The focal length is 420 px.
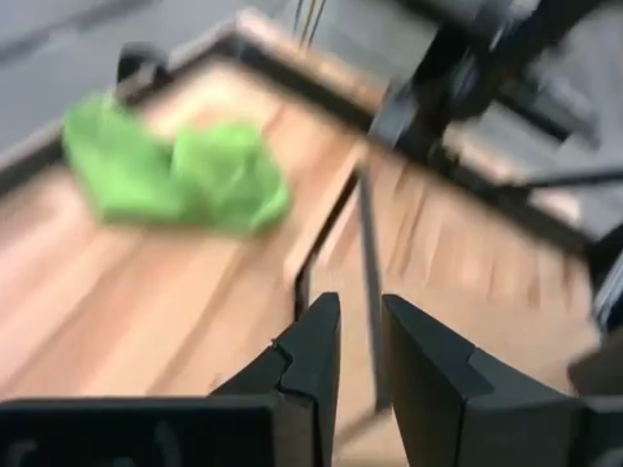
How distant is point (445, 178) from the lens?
0.705m

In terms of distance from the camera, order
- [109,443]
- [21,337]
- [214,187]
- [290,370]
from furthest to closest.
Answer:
[214,187]
[21,337]
[290,370]
[109,443]

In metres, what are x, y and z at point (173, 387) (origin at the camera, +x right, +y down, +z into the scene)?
(-0.122, 0.136, 0.371)

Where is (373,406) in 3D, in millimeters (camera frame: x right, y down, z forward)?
(55, 154, 369)

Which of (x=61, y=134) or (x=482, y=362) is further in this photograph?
(x=61, y=134)

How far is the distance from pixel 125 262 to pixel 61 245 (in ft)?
0.201

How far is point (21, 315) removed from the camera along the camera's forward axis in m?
0.367

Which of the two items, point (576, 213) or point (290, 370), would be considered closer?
point (290, 370)

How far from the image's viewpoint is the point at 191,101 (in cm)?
61.7

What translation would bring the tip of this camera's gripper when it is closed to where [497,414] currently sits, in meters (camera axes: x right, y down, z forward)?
(0.009, 0.001, -0.060)

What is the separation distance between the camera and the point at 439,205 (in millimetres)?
658

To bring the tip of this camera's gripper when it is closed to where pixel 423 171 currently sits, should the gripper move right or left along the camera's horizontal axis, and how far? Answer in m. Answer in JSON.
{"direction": "right", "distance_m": 0.175}

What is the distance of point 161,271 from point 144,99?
0.920ft

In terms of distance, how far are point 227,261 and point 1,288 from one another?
0.673 feet

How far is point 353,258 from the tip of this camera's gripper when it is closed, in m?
0.425

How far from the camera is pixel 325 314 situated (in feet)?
0.298

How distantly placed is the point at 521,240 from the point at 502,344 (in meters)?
0.273

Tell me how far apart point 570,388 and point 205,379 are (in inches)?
15.49

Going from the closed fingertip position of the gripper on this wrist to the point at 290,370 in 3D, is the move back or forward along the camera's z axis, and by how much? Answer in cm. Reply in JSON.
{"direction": "back", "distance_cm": 4.4}

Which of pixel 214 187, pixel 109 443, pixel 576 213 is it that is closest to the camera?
pixel 109 443

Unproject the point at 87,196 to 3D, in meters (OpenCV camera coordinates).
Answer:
(-0.243, -0.040, 0.462)

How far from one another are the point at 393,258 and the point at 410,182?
0.172 metres

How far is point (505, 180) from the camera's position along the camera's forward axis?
0.731m

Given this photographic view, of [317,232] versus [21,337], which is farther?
[317,232]

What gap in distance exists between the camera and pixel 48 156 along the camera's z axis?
1.528 feet

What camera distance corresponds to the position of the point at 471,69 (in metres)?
0.574

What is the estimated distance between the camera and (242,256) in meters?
0.479
